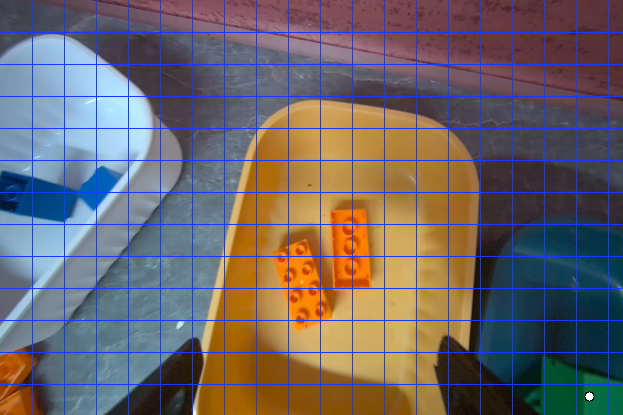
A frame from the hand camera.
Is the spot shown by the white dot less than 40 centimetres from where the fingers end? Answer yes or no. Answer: yes
